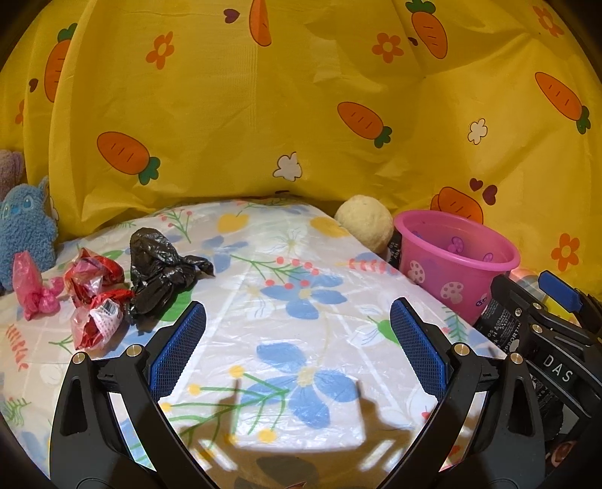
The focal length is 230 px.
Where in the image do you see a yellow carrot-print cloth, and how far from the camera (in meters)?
[301, 113], 0.427 meters

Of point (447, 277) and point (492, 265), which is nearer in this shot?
point (492, 265)

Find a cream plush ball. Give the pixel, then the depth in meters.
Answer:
(363, 226), 0.474 meters

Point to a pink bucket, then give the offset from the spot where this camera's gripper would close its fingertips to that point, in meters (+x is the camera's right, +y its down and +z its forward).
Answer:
(457, 267), offset (0.208, 0.001, 0.114)

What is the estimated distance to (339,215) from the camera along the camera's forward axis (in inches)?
20.24

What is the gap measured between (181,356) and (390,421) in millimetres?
177

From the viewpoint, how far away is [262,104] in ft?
1.122

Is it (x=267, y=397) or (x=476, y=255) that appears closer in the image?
(x=267, y=397)

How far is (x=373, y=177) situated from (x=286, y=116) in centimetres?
32.9

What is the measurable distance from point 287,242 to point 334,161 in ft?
0.899

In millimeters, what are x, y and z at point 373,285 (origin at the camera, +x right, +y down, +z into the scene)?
(105, 64, 307)

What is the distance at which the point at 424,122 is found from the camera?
0.505m

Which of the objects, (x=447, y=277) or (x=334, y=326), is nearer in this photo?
(x=334, y=326)

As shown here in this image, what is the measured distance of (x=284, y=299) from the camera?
27.6 centimetres

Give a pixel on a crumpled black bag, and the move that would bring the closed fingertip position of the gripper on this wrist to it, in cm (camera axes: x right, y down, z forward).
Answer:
(160, 271), offset (-17.2, 0.5, 11.7)

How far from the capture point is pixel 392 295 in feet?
0.944

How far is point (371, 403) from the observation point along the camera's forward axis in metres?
0.157

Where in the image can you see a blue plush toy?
(25, 230)

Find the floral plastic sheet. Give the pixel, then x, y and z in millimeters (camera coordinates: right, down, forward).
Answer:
(301, 263), at (5, 35, 335)

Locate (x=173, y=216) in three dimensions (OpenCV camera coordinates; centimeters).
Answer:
(-24.8, -4.7, 40.8)

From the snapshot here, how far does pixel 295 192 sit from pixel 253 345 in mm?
375

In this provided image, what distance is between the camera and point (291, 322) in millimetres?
244

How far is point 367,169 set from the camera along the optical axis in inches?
23.36
